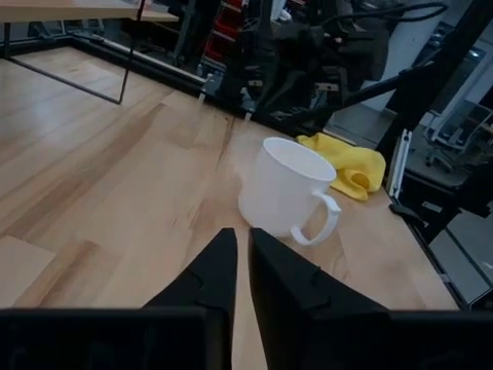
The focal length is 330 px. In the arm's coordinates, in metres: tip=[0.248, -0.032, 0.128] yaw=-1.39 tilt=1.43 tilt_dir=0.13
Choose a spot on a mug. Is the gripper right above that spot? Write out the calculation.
Mug: pixel (287, 192)
Where the gripper would land: below the picture
Error right in the picture: about 0.095 m
Error up in the picture: about 0.212 m
Picture right, in the arm's axes = (cos(yaw), sin(yaw)) = (cos(-1.39), sin(-1.39)) = (0.180, -0.984)
Picture up, in the arm's axes = (-sin(yaw), cos(yaw)) = (0.984, 0.180)
Move = error right * picture right + error up * picture up = 0.095 * (0.180, -0.984) + 0.212 * (0.984, 0.180) = (0.226, -0.055) m
Target = tip + move = (0.248, -0.032) + (0.226, -0.055) = (0.474, -0.087) m
Distance to move = sqrt(0.226^2 + (-0.055)^2) = 0.233 m
Lined up (within 0.02 m)? 0.233 >= 0.02, so no
